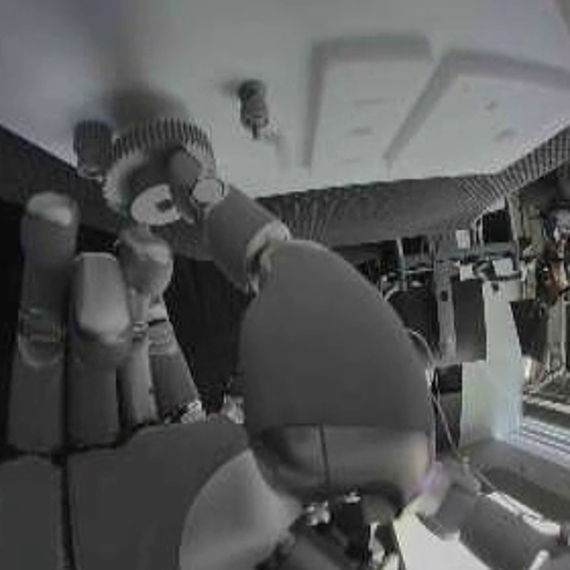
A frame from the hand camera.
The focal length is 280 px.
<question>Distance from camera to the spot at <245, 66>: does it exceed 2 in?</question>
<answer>yes</answer>
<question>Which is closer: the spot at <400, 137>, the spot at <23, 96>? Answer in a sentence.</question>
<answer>The spot at <23, 96> is closer to the camera.</answer>
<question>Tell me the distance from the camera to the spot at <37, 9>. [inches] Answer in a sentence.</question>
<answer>The camera is 1.7 in from the spot at <37, 9>.</answer>
